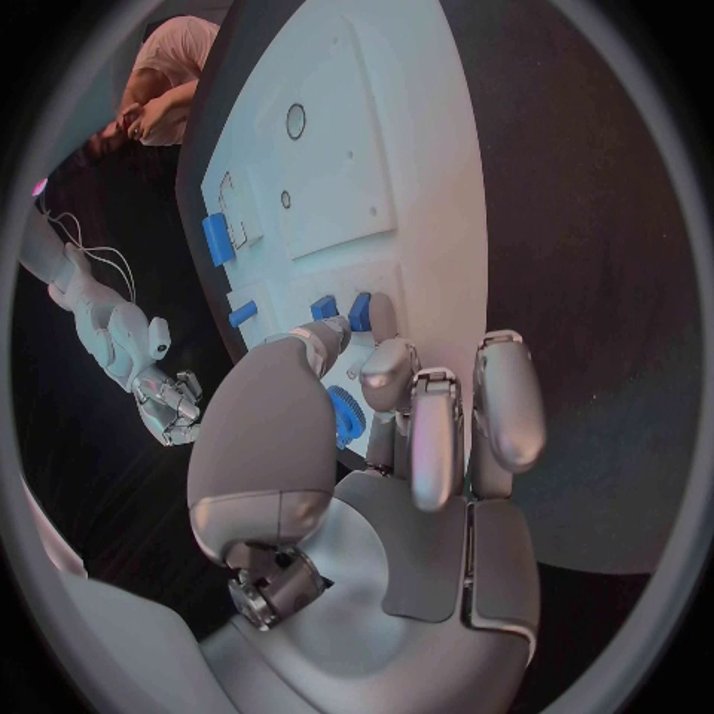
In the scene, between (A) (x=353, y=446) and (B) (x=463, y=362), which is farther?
(A) (x=353, y=446)

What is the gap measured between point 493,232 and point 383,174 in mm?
63

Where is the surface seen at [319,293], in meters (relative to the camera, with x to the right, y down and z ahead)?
(-0.034, -0.043, 0.162)

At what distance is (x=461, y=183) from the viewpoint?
0.252ft

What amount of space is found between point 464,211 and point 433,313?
2.03 inches

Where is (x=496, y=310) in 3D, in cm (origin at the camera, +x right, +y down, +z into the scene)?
(7.7, -2.2, 9.8)

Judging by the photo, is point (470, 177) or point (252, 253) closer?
point (470, 177)

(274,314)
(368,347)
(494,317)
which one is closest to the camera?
(494,317)

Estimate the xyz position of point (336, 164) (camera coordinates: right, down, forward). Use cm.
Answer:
(-1.4, -9.6, 10.3)

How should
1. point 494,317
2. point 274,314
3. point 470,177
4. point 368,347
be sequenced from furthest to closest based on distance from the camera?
1. point 274,314
2. point 368,347
3. point 494,317
4. point 470,177

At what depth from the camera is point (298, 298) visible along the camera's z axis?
182 mm

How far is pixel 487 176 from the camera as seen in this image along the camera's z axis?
6.9cm

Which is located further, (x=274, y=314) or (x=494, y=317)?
(x=274, y=314)

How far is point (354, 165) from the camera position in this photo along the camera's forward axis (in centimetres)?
9.7

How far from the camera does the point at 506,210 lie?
7.1 cm

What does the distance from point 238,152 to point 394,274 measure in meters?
0.203

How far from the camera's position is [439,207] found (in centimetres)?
8.9

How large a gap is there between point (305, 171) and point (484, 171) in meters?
0.114

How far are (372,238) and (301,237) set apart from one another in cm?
6.3

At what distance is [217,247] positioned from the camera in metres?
0.219

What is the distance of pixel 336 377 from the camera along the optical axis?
8.30 inches

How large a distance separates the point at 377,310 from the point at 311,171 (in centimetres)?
9.1

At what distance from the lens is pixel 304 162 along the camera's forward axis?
0.114 metres
